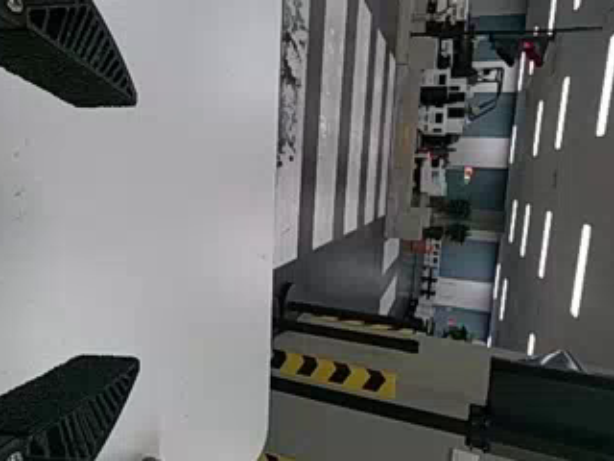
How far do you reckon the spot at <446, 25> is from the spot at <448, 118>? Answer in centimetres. Roughly 207.1 centimetres in a straight line.
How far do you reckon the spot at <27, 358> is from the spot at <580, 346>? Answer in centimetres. Roughly 638.5 centimetres in a straight line.
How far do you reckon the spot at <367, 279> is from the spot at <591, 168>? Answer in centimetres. Roughly 336.4 centimetres in a straight line.
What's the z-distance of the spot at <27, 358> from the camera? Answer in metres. 0.265 metres, roughly.
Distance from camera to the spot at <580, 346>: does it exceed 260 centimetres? Yes.
